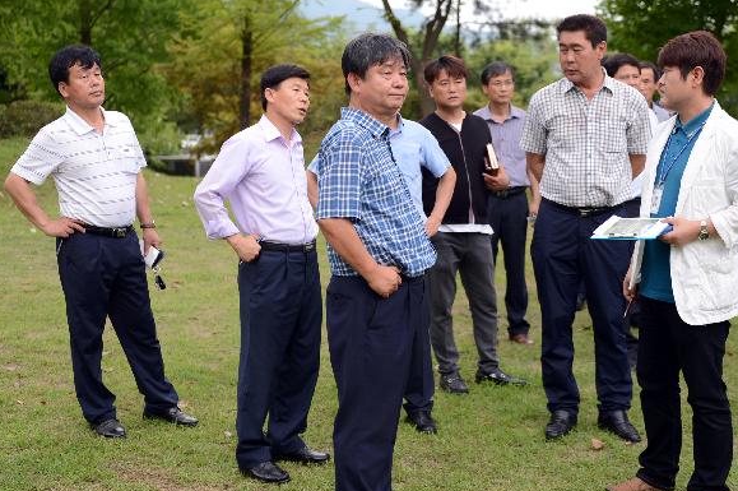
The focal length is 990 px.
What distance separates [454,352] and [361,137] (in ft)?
11.0

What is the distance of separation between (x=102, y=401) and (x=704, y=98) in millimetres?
3838

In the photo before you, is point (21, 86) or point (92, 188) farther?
point (21, 86)

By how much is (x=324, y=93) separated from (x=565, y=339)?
2939 centimetres

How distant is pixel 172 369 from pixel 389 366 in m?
3.72

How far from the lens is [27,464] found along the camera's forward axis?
17.9ft

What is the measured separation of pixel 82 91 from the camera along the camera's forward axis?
5714 mm

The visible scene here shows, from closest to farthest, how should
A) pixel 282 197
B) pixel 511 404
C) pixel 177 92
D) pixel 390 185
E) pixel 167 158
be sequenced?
pixel 390 185, pixel 282 197, pixel 511 404, pixel 177 92, pixel 167 158

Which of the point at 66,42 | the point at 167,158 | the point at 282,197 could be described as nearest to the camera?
the point at 282,197

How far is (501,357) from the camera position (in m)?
8.32

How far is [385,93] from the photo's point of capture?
4150mm

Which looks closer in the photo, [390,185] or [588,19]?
[390,185]

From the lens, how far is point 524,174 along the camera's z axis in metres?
9.00

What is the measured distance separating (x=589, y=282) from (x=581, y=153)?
2.60 feet

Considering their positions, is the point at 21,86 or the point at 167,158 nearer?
the point at 21,86

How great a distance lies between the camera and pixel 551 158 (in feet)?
20.3

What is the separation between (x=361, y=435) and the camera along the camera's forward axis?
4287 millimetres

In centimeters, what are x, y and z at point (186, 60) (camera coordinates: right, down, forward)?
(-597, -606, 3235)

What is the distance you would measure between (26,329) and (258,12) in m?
21.0

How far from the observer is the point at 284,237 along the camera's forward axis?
5363mm

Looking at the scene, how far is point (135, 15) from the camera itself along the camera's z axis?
31635 mm

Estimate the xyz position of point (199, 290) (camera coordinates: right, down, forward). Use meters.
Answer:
(-1.86, 0.49, 10.91)

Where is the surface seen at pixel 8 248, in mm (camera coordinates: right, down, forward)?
(-4802, 31, 13291)
